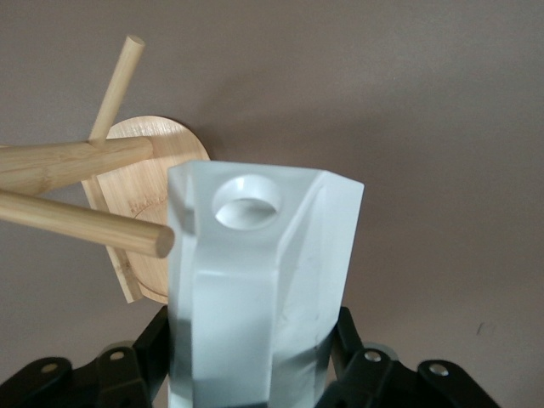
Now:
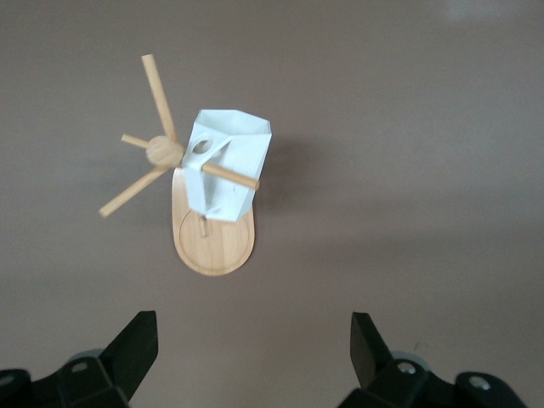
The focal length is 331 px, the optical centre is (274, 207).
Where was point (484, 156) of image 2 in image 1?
out of view
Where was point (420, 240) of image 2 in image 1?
[472, 193]
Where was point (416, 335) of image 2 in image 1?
[477, 317]
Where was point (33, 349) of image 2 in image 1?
out of view
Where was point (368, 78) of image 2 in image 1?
out of view
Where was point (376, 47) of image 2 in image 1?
out of view
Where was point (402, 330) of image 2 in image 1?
[459, 315]
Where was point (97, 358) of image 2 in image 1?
on the gripper
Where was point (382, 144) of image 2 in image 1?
[402, 60]
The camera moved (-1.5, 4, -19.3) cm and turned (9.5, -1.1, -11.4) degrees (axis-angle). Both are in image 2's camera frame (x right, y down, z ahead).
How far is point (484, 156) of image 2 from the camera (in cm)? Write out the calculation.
Match in image 1: out of view, so can't triangulate
Estimated depth ≈ 58.4 cm
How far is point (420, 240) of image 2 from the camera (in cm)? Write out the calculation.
Match in image 1: (472, 193)
Lens distortion: small
Without the rotation = (472, 193) rotated by (-9.5, 1.1, 11.4) degrees = (477, 289)
Shift in x = 477 - 420 = 57 px
Pixels from centre = 477 - 274 = 203 px
Depth = (focal length * move right - pixels from centre * move ahead) / shift = (331 * (-1.5) - 203 * (-19.3)) / 57 = (-496.5 - (-3917.9)) / 57 = 3421.4 / 57 = 60.0 cm
